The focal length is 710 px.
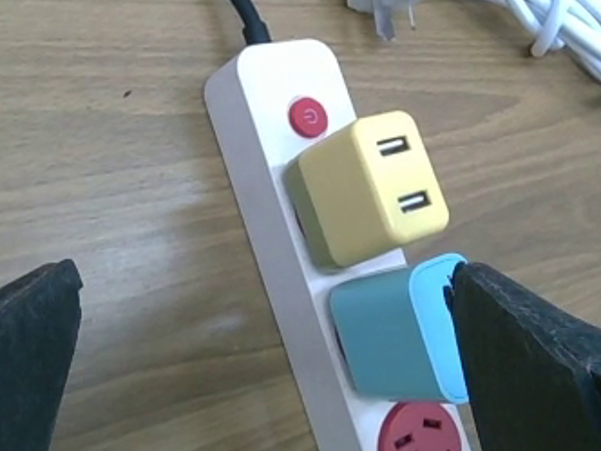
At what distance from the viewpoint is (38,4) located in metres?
0.246

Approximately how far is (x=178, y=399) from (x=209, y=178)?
0.081m

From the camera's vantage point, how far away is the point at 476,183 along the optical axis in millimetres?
339

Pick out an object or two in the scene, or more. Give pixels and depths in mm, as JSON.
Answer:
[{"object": "yellow adapter", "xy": [370, 189], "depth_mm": 208}, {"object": "blue adapter", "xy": [397, 334], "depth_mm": 214}, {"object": "white power strip", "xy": [274, 207], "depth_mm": 249}]

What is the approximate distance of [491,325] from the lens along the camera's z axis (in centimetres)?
12.5

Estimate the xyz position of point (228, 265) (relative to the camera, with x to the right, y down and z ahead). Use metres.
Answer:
(-0.026, 0.014, 0.262)

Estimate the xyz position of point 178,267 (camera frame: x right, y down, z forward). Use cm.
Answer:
(-4.3, 1.5, 25.2)

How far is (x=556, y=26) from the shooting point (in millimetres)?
347

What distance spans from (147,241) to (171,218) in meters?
0.013

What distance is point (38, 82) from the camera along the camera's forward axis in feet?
0.788

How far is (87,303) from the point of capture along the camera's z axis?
23.3cm

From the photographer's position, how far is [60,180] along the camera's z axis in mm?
237

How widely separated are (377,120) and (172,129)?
0.086 metres

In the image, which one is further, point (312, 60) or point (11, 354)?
point (312, 60)

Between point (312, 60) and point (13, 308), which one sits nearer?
point (13, 308)

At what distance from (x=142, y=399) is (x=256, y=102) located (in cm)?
10.8

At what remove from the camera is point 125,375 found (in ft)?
0.768
